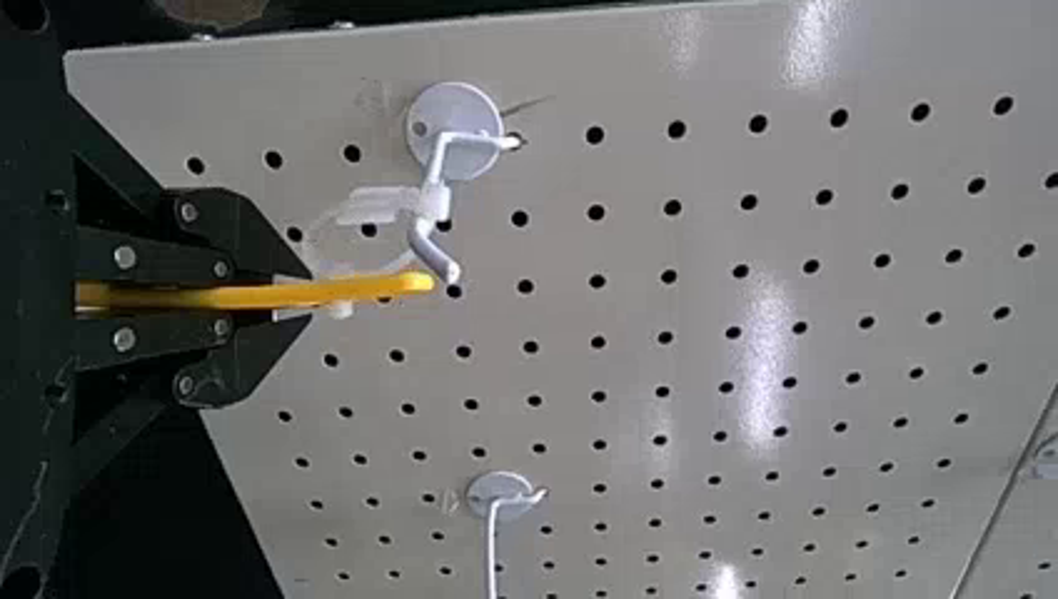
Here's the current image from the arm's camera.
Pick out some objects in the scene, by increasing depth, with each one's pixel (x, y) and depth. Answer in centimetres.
white metal hook: [455, 131]; 18.7 cm
white pegboard: [762, 298]; 22.4 cm
white metal hook: [500, 497]; 26.9 cm

